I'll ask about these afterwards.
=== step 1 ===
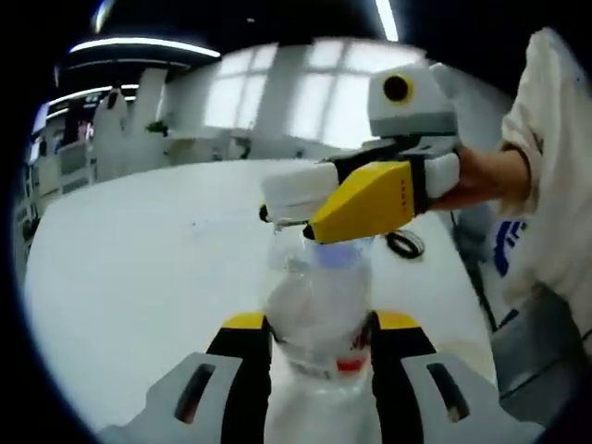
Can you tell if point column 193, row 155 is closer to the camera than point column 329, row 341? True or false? false
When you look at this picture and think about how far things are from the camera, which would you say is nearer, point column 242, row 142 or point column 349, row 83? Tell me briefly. Point column 349, row 83 is closer.
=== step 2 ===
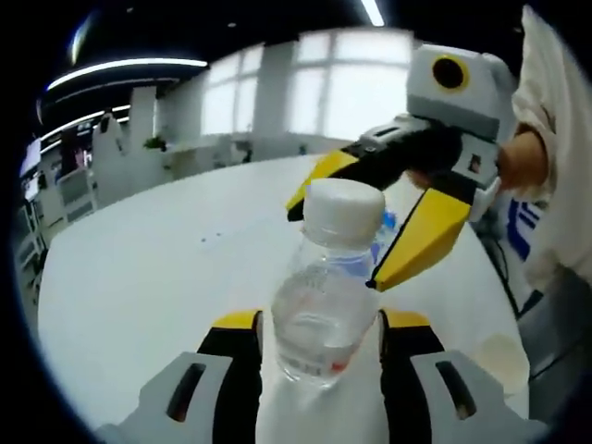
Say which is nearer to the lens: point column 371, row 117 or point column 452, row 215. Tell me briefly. I'd say point column 452, row 215.
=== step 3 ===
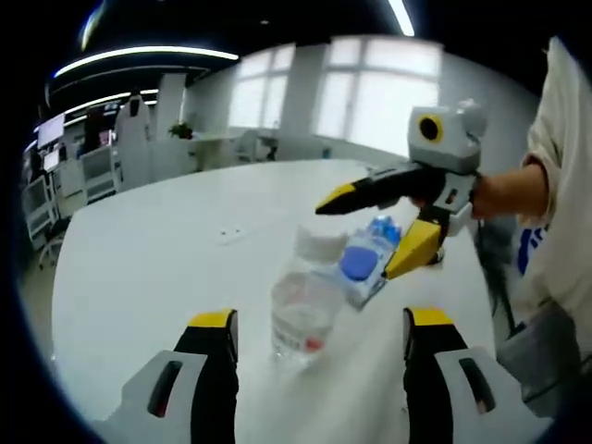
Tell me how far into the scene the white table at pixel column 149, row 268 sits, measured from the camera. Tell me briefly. It's 0.25 m away.
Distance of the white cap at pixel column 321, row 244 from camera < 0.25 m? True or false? true
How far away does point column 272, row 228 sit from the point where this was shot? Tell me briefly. 0.46 m.
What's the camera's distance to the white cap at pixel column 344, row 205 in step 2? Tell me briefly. The camera is 0.06 m from the white cap at pixel column 344, row 205 in step 2.
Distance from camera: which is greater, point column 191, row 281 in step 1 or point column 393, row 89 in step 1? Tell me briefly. Point column 191, row 281 in step 1 is farther.
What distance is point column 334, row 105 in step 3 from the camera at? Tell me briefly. I'd estimate 2.42 m.
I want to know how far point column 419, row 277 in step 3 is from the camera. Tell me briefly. About 0.38 m from the camera.
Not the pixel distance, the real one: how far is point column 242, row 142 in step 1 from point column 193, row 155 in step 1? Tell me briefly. approx 0.86 m
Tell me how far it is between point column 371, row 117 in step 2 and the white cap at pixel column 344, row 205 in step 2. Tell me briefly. Estimated: 2.58 m.
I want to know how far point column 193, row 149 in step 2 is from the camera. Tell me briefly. Approximately 2.45 m.
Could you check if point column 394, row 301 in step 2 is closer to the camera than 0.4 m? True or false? true
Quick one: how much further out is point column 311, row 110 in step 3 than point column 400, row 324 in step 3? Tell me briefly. By about 2.36 m.
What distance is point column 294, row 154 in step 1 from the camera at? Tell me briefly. Estimated at 2.59 m.
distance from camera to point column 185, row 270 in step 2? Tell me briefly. Approximately 0.26 m.
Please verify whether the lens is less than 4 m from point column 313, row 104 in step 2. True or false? true
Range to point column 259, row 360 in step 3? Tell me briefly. Roughly 0.19 m.
